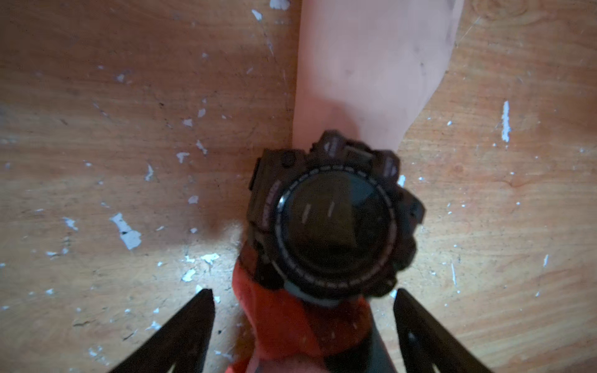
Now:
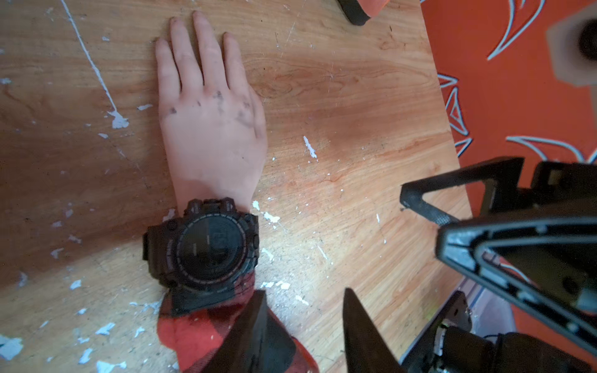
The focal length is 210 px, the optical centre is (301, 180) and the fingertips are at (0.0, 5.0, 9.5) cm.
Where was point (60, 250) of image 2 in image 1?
[186, 155]
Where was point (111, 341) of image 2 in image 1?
[212, 271]
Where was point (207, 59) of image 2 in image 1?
out of view
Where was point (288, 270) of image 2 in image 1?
[405, 278]
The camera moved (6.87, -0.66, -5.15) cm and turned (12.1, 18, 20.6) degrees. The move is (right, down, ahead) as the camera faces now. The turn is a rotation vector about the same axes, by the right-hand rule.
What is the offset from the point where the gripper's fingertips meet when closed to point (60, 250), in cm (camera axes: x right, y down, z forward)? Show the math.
Match in image 1: (186, 155)
Lens distortion: small
Corrected for the turn = (186, 155) rotated by (-12.1, -18, -20.6) degrees = (82, 268)
Parallax in x = 82 - 60 = 22 px
Pixels from centre = 82 - 301 = -219 px
Depth = (focal length * move right - pixels from centre * move ahead) / parallax = (210 * 6.87 - (-219) * (-5.15)) / 22 = (1442.7 - 1127.85) / 22 = 314.85 / 22 = 14.3 cm
Right of the camera: about -16.5 cm
Down from the camera: about 4.5 cm
Offset = (right, down, depth) - fingertips = (-16.5, 4.5, 14.3) - (0.0, 5.0, 9.5) = (-16.5, -0.5, 4.8) cm
Between the fingers? no
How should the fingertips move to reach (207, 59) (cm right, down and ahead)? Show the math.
Match in image 1: out of view, so can't triangulate
Estimated depth: about 18.0 cm
Right of the camera: about -8.1 cm
Down from the camera: about -9.8 cm
Offset = (right, down, depth) - fingertips = (-8.1, -9.8, 18.0) - (0.0, 5.0, 9.5) = (-8.1, -14.8, 8.5) cm
Between the fingers? no
